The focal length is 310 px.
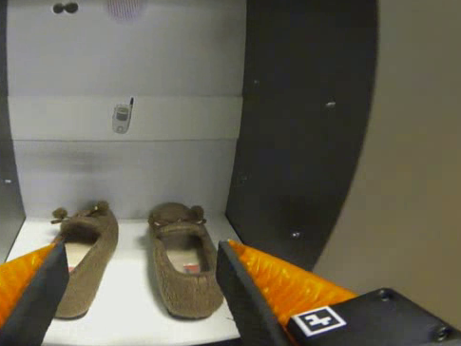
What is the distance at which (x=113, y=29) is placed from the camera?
0.347 m

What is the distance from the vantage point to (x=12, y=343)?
0.065 meters

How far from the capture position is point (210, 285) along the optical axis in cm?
30.6

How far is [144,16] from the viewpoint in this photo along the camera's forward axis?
353mm

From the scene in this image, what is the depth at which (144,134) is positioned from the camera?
0.430 meters

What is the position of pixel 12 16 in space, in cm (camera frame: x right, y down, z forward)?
(-27.5, -23.2, 28.2)

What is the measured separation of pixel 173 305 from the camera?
304 millimetres

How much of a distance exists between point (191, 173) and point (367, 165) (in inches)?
11.94

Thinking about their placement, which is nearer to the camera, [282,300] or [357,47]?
[282,300]

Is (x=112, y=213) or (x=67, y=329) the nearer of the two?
(x=67, y=329)

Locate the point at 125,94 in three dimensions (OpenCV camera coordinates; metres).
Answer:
(-0.141, -0.122, 0.394)

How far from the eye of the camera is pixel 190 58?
402 mm

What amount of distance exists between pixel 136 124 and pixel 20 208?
0.793 ft

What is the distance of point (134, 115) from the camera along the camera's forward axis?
412mm

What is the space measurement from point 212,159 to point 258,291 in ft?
1.254

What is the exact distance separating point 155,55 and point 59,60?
0.133 m

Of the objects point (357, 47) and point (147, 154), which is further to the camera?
point (147, 154)

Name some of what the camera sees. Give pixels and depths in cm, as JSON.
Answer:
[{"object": "white shelf", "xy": [128, 321], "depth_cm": 30.0}]
